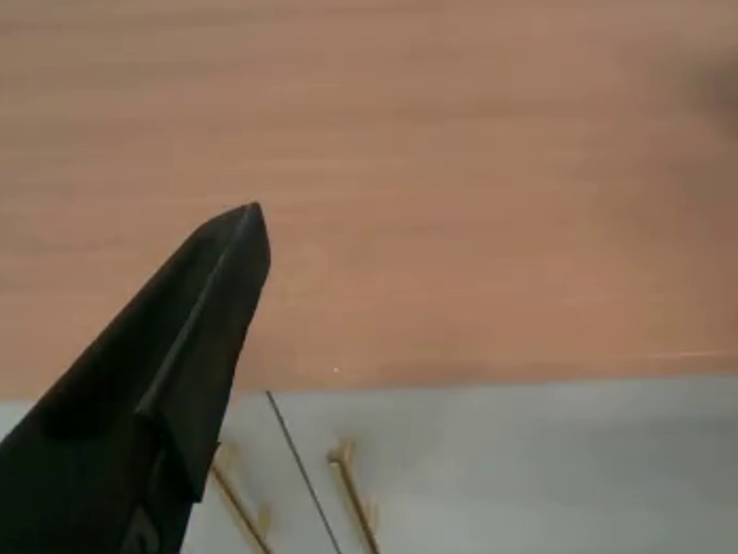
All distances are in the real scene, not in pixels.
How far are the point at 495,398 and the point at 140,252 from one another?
0.856 ft

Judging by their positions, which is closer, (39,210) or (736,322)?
(736,322)

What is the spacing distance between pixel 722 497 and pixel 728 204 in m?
0.234

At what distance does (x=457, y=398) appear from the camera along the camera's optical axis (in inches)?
15.41

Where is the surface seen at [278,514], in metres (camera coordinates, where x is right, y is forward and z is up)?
(-0.065, 0.530, -0.177)

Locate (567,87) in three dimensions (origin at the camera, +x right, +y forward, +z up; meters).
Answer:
(0.170, 0.556, 0.162)

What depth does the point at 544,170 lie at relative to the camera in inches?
19.04

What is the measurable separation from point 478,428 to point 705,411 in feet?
0.460

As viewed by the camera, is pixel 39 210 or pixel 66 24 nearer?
pixel 39 210

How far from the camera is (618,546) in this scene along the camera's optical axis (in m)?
0.576

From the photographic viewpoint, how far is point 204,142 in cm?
57.4

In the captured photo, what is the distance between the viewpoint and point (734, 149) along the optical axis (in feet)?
1.539

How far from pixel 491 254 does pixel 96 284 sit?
0.257 meters

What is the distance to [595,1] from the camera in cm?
66.9

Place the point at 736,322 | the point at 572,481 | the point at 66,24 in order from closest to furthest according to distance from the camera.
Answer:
the point at 736,322, the point at 572,481, the point at 66,24

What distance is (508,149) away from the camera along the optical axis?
0.508 metres

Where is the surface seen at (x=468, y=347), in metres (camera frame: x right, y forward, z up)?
(0.058, 0.383, -0.039)

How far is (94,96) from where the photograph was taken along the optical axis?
0.654 m

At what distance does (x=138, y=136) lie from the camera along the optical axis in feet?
1.957

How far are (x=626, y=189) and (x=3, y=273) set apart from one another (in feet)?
1.409

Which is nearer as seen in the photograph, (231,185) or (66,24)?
(231,185)

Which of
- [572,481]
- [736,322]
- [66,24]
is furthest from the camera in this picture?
[66,24]

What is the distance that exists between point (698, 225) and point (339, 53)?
38.1 centimetres
